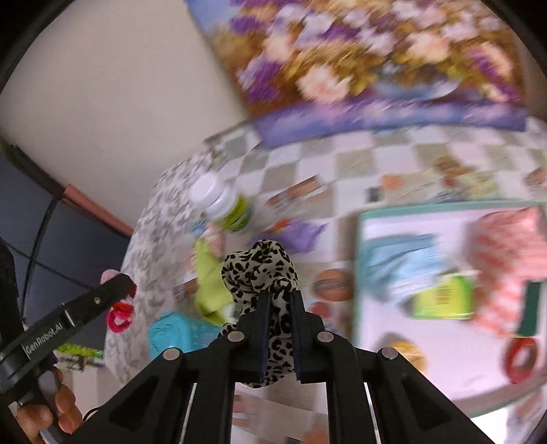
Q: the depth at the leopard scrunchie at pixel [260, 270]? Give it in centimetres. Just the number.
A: 13.0
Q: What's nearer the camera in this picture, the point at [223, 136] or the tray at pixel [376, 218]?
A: tray at pixel [376, 218]
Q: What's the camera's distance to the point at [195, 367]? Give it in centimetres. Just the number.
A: 6.1
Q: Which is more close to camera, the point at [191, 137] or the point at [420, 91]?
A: point at [420, 91]
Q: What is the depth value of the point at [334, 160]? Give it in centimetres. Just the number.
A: 31.2
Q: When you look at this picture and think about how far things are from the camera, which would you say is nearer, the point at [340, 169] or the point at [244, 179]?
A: point at [340, 169]
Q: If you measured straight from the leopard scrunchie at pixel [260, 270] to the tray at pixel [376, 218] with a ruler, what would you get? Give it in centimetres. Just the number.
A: 16.2
